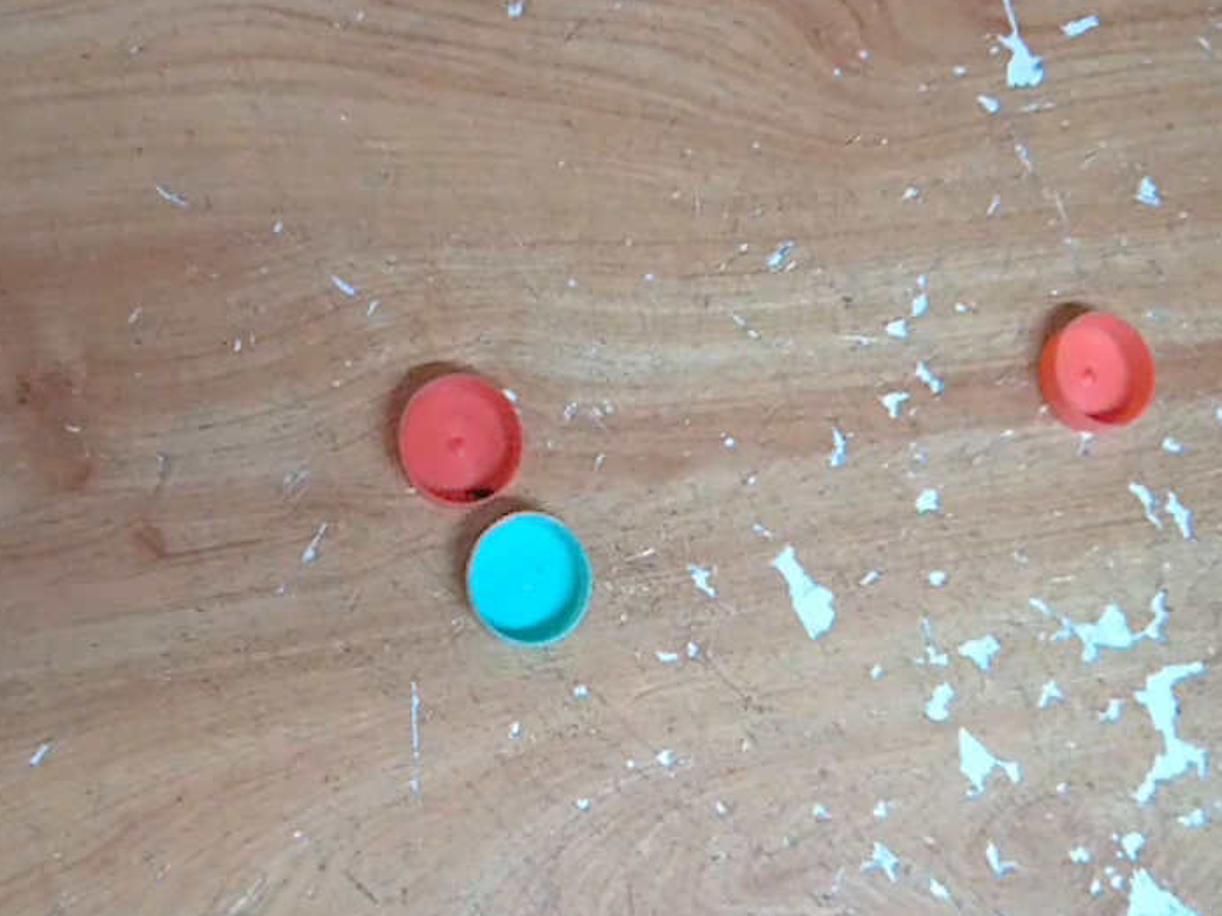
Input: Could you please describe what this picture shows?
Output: The picture shows three round, shallow caps, two of them red and one bright blue-green, lying open side up on a worn wood-grain surface with pale chipped patches.
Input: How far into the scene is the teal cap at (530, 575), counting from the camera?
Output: 252 mm
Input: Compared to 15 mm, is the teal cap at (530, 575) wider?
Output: yes
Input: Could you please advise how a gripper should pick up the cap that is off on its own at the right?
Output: Grip it gently by its rim.
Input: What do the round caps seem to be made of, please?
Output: They look like plastic.
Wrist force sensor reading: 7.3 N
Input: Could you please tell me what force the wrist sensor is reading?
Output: The wrist force sensor is reading 7.3 N.
